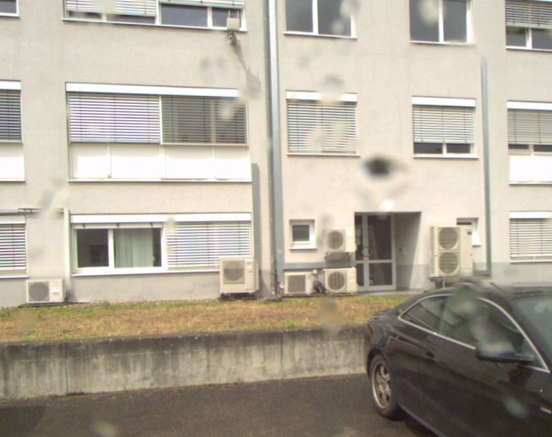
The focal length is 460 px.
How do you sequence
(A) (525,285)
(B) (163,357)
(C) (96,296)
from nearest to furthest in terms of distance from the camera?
1. (B) (163,357)
2. (C) (96,296)
3. (A) (525,285)

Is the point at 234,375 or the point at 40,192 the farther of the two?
the point at 40,192

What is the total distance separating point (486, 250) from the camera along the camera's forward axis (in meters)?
12.6

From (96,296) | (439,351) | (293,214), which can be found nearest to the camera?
(439,351)

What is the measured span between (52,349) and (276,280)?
6.12m

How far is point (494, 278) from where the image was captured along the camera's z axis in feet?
41.2

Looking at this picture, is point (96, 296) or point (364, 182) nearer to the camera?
point (96, 296)

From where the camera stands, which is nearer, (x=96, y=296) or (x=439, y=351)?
(x=439, y=351)

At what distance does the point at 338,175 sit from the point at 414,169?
2092 mm

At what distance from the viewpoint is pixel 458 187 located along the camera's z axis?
12.7m

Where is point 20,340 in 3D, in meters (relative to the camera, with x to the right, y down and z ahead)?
(-3.78, 1.80, 6.63)

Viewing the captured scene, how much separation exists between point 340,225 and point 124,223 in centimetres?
535

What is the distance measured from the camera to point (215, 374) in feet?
18.7

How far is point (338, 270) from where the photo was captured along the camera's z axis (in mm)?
11708

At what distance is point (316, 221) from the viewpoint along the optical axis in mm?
11802

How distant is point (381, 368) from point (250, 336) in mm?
2635

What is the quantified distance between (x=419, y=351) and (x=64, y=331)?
6217mm

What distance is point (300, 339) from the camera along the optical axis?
6.35m

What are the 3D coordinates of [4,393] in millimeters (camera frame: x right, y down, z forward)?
(-3194, 2049, 5191)

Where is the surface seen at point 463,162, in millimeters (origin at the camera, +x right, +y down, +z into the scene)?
(5065, -1440, 12719)

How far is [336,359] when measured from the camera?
6021 mm

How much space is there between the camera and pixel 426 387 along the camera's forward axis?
3.39 m

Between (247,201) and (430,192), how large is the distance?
4.91 metres
